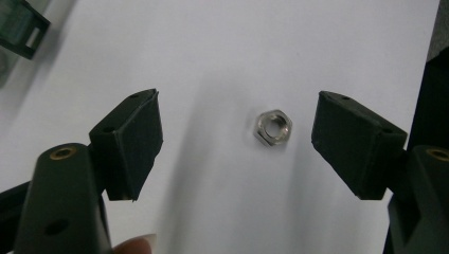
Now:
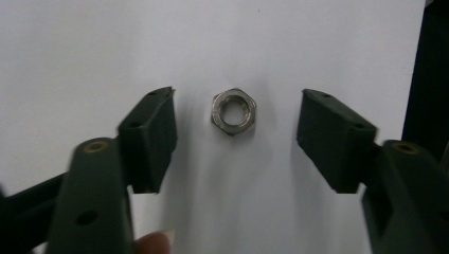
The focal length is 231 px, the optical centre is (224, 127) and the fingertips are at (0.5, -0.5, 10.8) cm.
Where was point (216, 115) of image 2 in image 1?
[262, 128]
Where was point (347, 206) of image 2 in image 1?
[373, 213]
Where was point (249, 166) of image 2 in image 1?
[281, 171]
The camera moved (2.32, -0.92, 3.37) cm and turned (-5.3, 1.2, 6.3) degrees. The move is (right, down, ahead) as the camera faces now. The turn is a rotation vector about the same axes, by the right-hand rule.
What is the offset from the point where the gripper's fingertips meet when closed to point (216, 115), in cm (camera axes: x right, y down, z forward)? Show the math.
Match in image 1: (262, 128)
Lens distortion: small
With the camera's turn undone = (262, 128) rotated by (5.3, -1.2, -6.3) degrees = (256, 103)
Shift in x = 256 - 216 = 40 px
Pixels from centre = 256 - 224 = 32 px
Depth = (focal length × move right - pixels from centre × move ahead) / shift = (231 × 2.32 - 32 × 3.37) / 40 = (535.92 - 107.84) / 40 = 428.08 / 40 = 10.7 cm
Right of the camera = (x - centre x) × depth / focal length = (216 - 224) × 10.7 / 231 = -0.4 cm
Down from the camera = (y - centre y) × depth / focal length = (115 - 127) × 10.7 / 231 = -0.6 cm
Offset = (right, down, depth) - fingertips = (-0.4, -0.6, 10.7) - (0.5, -0.5, 10.8) = (-0.9, -0.1, -0.1) cm
Is that point where the fingertips would close? yes
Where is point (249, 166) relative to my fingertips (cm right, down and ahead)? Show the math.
Match in image 1: (281, 171)
Lens distortion: small
With the camera's turn undone = (281, 171) rotated by (5.3, -1.2, -6.3) degrees = (278, 143)
Shift in x = 278 - 249 = 29 px
Pixels from centre = 278 - 224 = 54 px
Depth = (focal length × move right - pixels from centre × move ahead) / shift = (231 × 2.32 - 54 × 3.37) / 29 = (535.92 - 181.98) / 29 = 353.94 / 29 = 12.2 cm
Right of the camera = (x - centre x) × depth / focal length = (249 - 224) × 12.2 / 231 = 1.3 cm
Down from the camera = (y - centre y) × depth / focal length = (166 - 127) × 12.2 / 231 = 2.1 cm
Offset = (right, down, depth) - fingertips = (1.3, 2.1, 12.2) - (0.5, -0.5, 10.8) = (0.8, 2.6, 1.4) cm
Is that point where the fingertips would close? no
